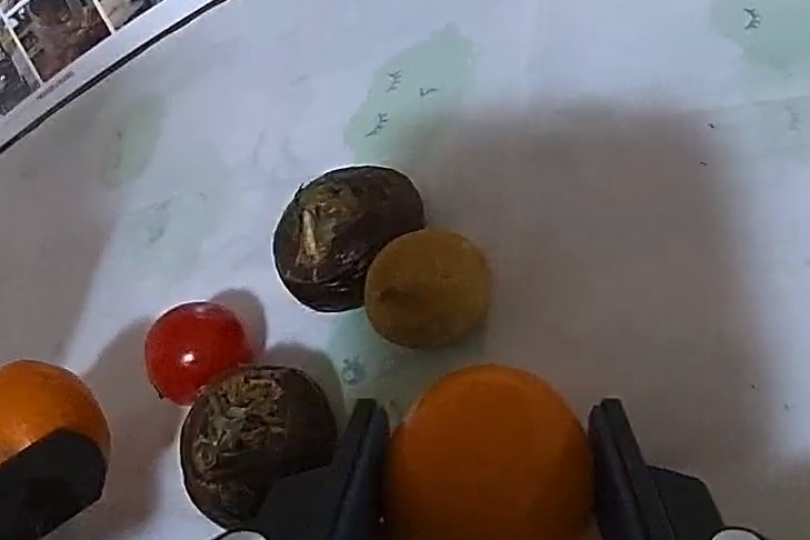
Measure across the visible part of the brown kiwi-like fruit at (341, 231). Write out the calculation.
Physical size: about 4.1 cm
Edge pixels: (293, 295), (390, 169)
Size in the image = sqrt((390 - 293)^2 + (295 - 169)^2) = 159 px
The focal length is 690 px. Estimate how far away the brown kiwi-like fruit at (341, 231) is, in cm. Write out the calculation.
Distance from the camera = focal length * physical size / size in the image = 690 * 4.1 / 159 = 17.8 cm
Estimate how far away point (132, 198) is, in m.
0.256
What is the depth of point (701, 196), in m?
0.155
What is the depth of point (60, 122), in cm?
35.5
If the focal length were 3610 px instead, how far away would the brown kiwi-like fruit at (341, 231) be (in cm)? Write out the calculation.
Distance from the camera = focal length * physical size / size in the image = 3610 * 4.1 / 159 = 93.1 cm
